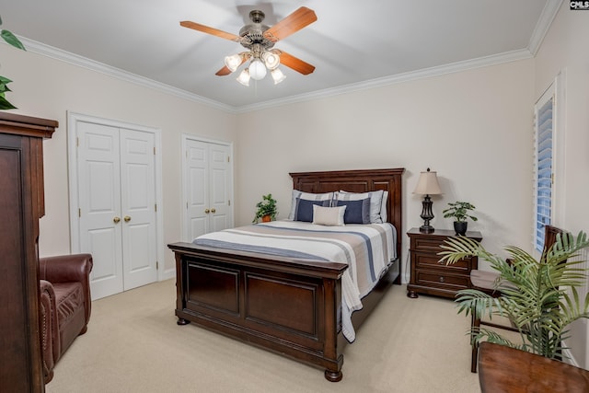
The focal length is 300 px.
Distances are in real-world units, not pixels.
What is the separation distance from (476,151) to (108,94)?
447 centimetres

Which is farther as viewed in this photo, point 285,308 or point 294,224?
point 294,224

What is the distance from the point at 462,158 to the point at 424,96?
3.06 ft

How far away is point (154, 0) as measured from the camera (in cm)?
232

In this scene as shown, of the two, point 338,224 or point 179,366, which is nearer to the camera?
point 179,366

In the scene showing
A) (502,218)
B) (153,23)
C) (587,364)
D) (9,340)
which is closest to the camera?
(9,340)

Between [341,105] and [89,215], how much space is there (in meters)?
3.57

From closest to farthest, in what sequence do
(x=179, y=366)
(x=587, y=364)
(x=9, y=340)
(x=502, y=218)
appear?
(x=9, y=340) < (x=587, y=364) < (x=179, y=366) < (x=502, y=218)

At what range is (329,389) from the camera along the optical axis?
1.89m

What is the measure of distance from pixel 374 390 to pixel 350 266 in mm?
817

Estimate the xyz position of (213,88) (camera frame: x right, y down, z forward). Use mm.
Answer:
(-1177, -1574, 4320)

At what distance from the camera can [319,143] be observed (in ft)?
15.1

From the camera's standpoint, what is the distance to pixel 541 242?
284 cm

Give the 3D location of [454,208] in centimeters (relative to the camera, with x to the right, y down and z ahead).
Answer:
(186, 14, 344)

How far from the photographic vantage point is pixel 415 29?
2.78m

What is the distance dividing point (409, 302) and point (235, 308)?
1988 millimetres

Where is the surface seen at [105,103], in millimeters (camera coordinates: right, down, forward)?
(-2259, -1110, 3531)

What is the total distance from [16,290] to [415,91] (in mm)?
4186

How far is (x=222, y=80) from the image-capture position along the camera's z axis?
401cm

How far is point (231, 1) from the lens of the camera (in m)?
2.34

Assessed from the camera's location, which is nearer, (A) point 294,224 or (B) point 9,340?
(B) point 9,340

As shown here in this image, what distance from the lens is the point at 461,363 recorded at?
2.15 m

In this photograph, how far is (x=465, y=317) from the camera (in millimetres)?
2922
